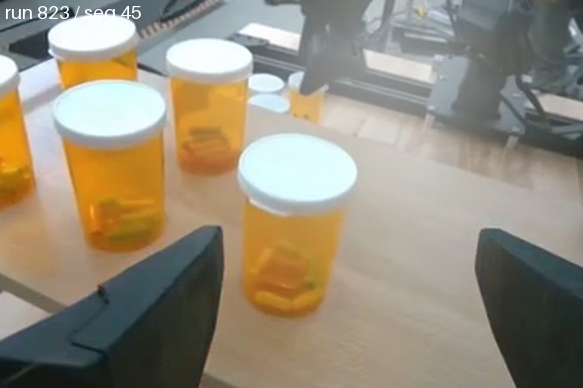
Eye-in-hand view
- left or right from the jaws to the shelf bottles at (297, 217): left
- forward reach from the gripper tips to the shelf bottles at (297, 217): 6.7 centimetres
